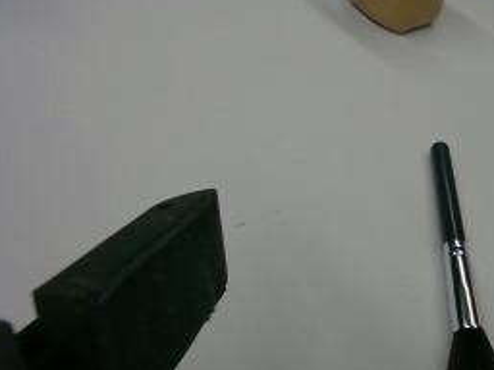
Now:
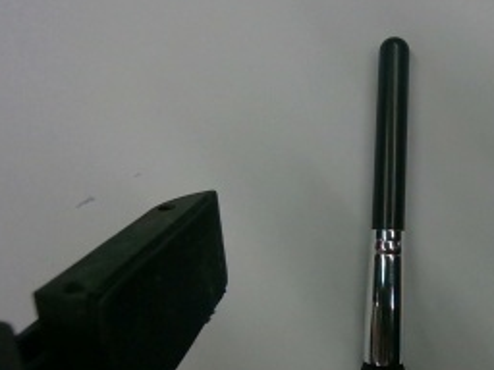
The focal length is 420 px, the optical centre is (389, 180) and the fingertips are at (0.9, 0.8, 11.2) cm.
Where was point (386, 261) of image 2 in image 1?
[460, 258]
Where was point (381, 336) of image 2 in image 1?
[465, 307]
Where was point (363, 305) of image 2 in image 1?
[445, 297]
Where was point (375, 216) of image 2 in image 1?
[444, 235]
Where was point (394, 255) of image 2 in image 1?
[463, 257]
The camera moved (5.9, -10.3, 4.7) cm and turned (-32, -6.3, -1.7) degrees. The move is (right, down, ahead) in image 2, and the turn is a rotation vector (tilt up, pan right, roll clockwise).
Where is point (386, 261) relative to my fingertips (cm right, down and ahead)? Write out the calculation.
Match in image 1: (460, 258)
Lens distortion: small
With the camera's turn undone = (460, 258) rotated by (32, 6.3, 1.7) degrees = (516, 17)
Parallax in y = 17 − 261 = -244 px
Pixels from centre = 17 − 180 = -163 px
Depth = (focal length × move down − pixels from centre × move ahead) ÷ parallax = (420 × (-10.3) − (-163) × 4.7) ÷ (-244) = (-4326 − (-766.1)) ÷ (-244) = -3559.9 ÷ (-244) = 14.6 cm
Right of the camera = (x − centre x) × depth ÷ focal length = (386 − 389) × 14.6 ÷ 420 = -0.1 cm
Down from the camera = (y − centre y) × depth ÷ focal length = (261 − 180) × 14.6 ÷ 420 = 2.8 cm
Offset = (right, down, depth) − fingertips = (-0.1, 2.8, 14.6) − (0.9, 0.8, 11.2) = (-1.0, 2.0, 3.4) cm
Would the fingertips close on that exact spot? no
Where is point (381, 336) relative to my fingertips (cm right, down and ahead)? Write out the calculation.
Match in image 1: (465, 307)
Lens distortion: small
With the camera's turn undone = (465, 307) rotated by (32, 6.3, 1.7) degrees = (514, 69)
Parallax in y = 69 − 336 = -267 px
Pixels from centre = 69 − 180 = -111 px
Depth = (focal length × move down − pixels from centre × move ahead) ÷ parallax = (420 × (-10.3) − (-111) × 4.7) ÷ (-267) = (-4326 − (-521.7)) ÷ (-267) = -3804.3 ÷ (-267) = 14.2 cm
Right of the camera = (x − centre x) × depth ÷ focal length = (381 − 389) × 14.2 ÷ 420 = -0.3 cm
Down from the camera = (y − centre y) × depth ÷ focal length = (336 − 180) × 14.2 ÷ 420 = 5.3 cm
Offset = (right, down, depth) − fingertips = (-0.3, 5.3, 14.2) − (0.9, 0.8, 11.2) = (-1.2, 4.5, 3.0) cm
Would the fingertips close on that exact spot? no
